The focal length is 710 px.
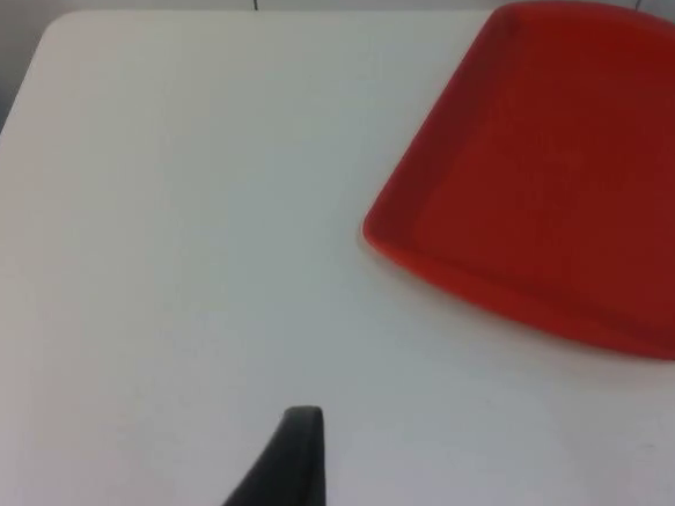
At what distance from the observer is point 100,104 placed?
25.58 inches

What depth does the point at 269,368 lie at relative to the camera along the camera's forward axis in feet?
1.602

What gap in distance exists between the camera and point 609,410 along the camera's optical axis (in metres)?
0.469

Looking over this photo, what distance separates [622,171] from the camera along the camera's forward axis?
23.34 inches

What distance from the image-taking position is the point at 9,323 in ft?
1.673

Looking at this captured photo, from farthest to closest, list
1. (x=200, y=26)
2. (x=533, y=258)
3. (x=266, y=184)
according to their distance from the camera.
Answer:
1. (x=200, y=26)
2. (x=266, y=184)
3. (x=533, y=258)

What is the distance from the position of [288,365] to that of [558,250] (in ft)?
0.737

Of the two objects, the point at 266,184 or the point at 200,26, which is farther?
the point at 200,26

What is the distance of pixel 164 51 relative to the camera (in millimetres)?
696

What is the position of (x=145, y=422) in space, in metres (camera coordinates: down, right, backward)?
(0.110, -0.125, -0.465)

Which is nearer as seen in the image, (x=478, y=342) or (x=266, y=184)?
(x=478, y=342)

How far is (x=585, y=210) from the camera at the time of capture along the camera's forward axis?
22.39 inches

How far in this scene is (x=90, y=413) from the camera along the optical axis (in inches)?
18.48

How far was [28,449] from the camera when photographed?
45.4 centimetres

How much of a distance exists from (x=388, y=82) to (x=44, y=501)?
0.450 m

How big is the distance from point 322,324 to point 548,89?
0.322 metres

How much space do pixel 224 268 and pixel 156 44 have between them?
0.285m

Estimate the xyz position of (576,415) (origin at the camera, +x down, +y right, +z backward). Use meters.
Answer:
(0.107, 0.157, -0.467)

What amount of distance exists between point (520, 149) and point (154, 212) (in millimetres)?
310

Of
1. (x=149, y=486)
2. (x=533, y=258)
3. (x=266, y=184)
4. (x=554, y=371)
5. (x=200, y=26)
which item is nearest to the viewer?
(x=149, y=486)

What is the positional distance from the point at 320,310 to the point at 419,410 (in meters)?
0.103

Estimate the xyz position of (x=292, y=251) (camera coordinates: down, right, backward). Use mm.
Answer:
(-1, -35, -548)

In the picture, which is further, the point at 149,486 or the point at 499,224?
the point at 499,224
